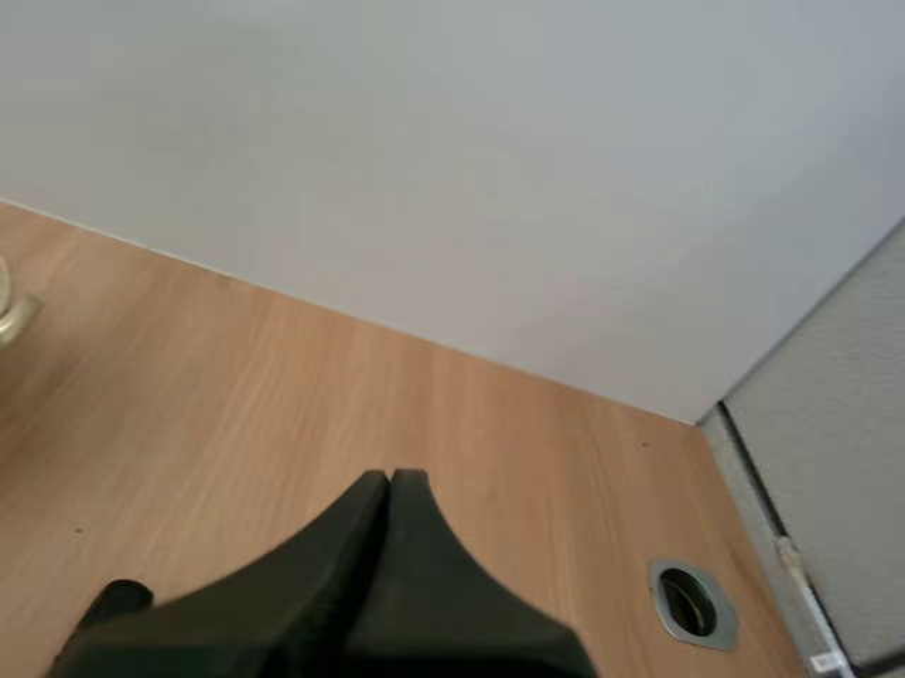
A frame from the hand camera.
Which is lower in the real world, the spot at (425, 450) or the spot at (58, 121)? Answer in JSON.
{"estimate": "spot at (425, 450)"}
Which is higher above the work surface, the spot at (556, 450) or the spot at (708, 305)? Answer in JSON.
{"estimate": "spot at (708, 305)"}
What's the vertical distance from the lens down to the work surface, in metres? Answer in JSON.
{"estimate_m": 0.348}
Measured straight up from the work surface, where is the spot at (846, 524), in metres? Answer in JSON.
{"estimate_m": 0.086}
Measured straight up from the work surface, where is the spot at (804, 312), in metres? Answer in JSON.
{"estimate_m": 0.174}
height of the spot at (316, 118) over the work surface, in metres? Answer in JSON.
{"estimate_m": 0.174}
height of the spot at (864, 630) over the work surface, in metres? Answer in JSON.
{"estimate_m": 0.050}
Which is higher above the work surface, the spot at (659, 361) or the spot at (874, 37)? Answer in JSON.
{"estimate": "spot at (874, 37)"}
